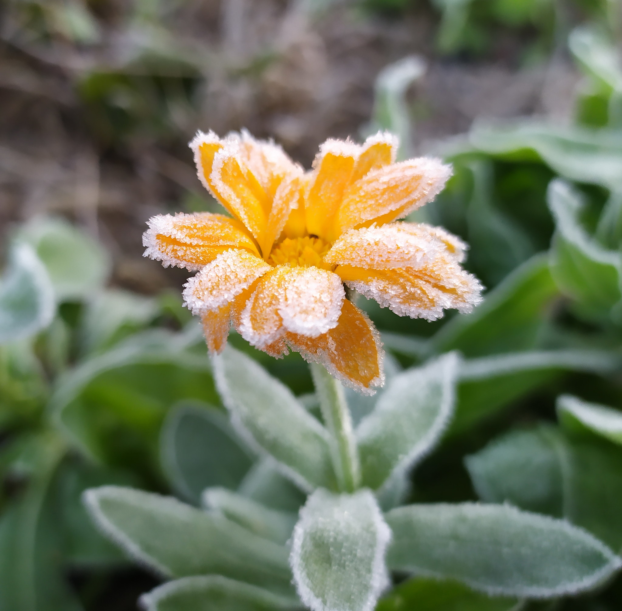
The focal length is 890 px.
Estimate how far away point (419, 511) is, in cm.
15.3
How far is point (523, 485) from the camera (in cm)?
17.2
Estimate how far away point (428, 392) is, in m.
0.156
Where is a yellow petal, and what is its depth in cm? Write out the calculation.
Pixel: (418, 287)
Endpoints: (334, 271), (480, 291)
Span in pixels = sqrt((480 - 334)^2 + (291 - 271)^2) = 147 px
Actual span: about 1.9 cm
Distance from the camera = focal length * actual span / span in pixels = 890 * 1.9 / 147 = 11.5 cm
